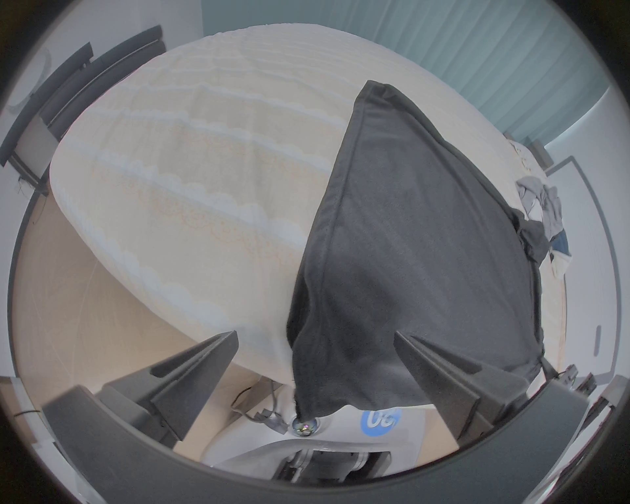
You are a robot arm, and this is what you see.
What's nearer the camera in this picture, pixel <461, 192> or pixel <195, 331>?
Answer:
pixel <195, 331>
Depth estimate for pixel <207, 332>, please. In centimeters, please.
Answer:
10.4
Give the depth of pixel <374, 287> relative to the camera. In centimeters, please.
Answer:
12.3
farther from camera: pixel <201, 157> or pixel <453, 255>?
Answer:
pixel <453, 255>
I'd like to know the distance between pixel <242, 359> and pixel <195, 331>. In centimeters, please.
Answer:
4.2
